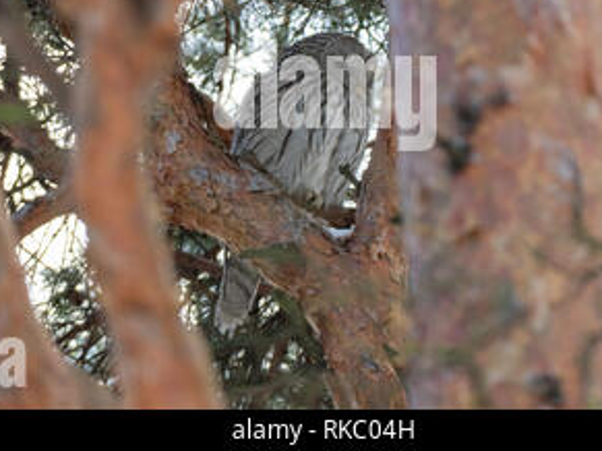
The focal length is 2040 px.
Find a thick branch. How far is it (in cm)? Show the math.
Location: (292, 245)
Endpoints: (156, 108), (404, 398)
Span in pixels = sqrt((404 - 156)^2 + (398 - 108)^2) = 382 px
Physical span ≈ 66.0 cm
Depth = focal length * physical span / span in pixels = 2040 * 66.0 / 382 = 352.5 cm
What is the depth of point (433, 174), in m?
2.362
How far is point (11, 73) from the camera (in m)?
3.706
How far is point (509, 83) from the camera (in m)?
2.342
